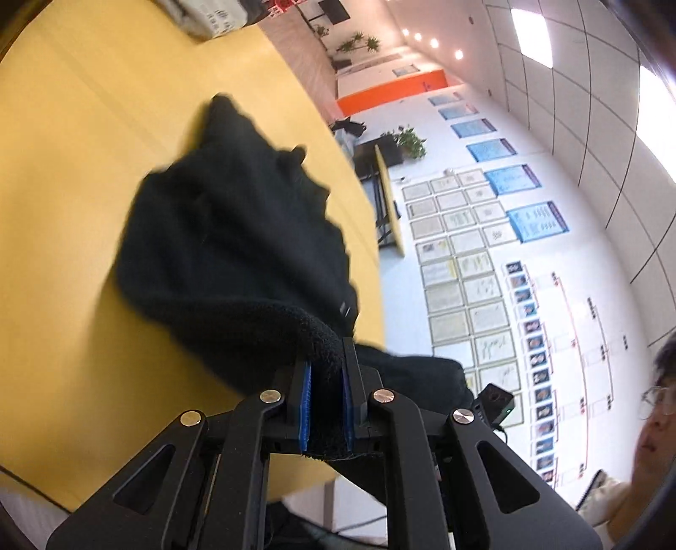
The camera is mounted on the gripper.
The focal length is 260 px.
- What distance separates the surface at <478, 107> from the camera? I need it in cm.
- 293.7 cm
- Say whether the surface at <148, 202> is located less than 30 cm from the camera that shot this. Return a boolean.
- true
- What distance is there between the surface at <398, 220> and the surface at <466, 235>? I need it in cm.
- 70.6 cm
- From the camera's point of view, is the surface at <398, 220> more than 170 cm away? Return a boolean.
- true
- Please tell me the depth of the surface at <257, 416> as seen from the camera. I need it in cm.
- 6.8 cm
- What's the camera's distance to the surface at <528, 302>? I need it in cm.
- 155.0 cm
